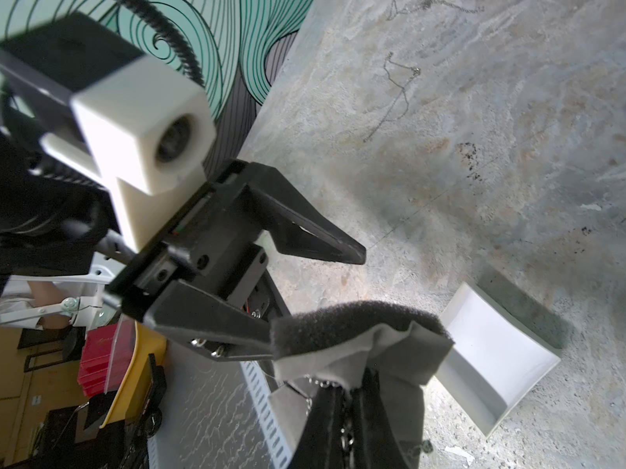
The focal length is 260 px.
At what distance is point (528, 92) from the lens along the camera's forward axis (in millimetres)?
216

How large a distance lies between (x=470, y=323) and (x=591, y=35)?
24.4 centimetres

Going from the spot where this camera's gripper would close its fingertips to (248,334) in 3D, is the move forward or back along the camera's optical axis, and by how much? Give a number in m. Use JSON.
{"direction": "forward", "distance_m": 0.053}

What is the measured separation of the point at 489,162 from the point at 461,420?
210mm

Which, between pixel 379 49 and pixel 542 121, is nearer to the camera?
pixel 542 121

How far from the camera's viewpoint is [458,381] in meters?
0.21

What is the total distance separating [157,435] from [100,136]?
2.161 feet

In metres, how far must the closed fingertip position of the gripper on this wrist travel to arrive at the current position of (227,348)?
0.09

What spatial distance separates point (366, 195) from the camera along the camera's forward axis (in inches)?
12.68

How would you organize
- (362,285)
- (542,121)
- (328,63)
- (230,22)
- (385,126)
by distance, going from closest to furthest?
(542,121)
(362,285)
(385,126)
(328,63)
(230,22)

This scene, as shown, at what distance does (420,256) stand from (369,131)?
6.90 inches

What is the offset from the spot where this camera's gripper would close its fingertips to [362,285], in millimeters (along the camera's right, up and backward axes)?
(47, -4, -203)

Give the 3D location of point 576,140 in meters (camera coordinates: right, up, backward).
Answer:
(0.208, 0.070, -0.184)

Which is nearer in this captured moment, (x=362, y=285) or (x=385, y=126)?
(x=362, y=285)

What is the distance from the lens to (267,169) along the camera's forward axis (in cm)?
17.3

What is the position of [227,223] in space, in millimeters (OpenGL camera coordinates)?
(-49, 6, -163)

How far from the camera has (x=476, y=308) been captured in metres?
0.21

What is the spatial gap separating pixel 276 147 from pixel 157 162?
0.42m

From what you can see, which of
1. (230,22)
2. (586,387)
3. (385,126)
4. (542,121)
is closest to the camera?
(586,387)

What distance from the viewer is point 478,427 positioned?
0.634 feet

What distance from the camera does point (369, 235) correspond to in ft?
1.00

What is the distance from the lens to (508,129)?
22.2cm

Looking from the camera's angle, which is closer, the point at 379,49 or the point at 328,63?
the point at 379,49

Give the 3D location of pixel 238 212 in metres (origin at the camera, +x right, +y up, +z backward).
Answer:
(-0.045, 0.013, -0.169)

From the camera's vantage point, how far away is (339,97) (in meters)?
0.40

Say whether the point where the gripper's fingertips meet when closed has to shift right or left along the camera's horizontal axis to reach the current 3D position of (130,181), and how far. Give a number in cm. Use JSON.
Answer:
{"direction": "left", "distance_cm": 7.6}

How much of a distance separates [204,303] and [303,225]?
0.224ft
